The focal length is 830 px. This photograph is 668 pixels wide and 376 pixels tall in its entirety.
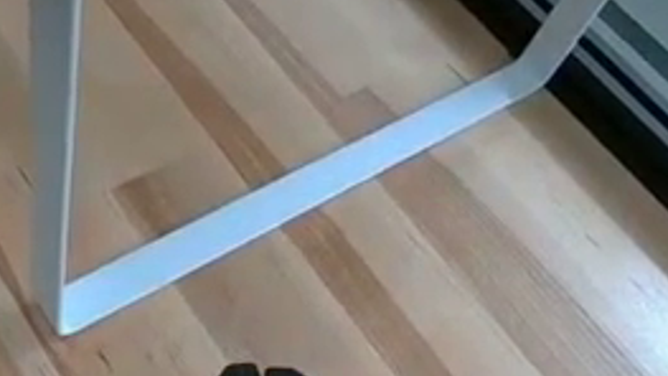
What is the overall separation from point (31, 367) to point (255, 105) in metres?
0.13

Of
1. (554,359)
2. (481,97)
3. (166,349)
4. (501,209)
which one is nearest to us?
(166,349)

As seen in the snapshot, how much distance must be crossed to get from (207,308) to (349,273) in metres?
0.05

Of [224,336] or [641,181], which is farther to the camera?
[641,181]

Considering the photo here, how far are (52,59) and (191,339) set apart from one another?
0.397 ft

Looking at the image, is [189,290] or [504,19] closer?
[189,290]

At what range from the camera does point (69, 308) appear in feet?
0.79

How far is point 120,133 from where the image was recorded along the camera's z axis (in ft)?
0.94

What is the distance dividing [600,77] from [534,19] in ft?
0.12

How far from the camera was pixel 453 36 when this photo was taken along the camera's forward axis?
1.196 feet

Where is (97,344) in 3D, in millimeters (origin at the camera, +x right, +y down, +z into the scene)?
(-71, 47, 239)

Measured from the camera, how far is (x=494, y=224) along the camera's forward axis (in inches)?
12.27

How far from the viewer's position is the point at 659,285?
1.045 feet

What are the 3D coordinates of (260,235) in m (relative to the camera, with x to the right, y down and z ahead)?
(-0.026, 0.016, 0.278)

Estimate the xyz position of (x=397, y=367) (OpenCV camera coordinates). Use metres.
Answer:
(0.019, 0.058, 0.266)

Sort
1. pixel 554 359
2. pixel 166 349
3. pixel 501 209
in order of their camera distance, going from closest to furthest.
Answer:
pixel 166 349 → pixel 554 359 → pixel 501 209

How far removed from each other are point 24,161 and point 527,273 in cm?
18.0

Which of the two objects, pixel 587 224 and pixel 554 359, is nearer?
pixel 554 359

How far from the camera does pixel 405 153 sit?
0.32 m

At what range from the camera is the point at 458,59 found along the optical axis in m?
0.36

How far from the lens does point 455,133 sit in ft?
1.09

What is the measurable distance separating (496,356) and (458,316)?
0.059 ft

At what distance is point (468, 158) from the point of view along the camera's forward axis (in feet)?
1.07
